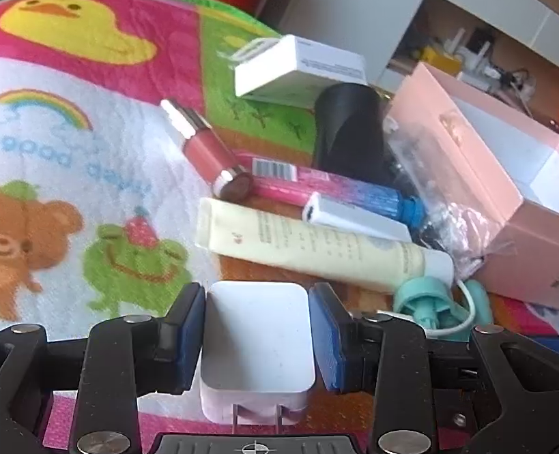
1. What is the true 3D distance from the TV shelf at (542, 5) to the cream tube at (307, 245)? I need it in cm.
204.0 centimeters
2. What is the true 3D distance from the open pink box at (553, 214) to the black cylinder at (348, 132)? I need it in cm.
13.8 centimeters
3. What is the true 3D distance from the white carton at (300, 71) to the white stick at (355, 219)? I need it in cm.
10.7 centimeters
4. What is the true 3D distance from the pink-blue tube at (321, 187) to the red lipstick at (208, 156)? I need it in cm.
6.7 centimeters
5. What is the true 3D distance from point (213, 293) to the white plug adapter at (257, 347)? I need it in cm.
1.9 centimeters
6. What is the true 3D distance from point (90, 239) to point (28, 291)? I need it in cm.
4.0 centimeters
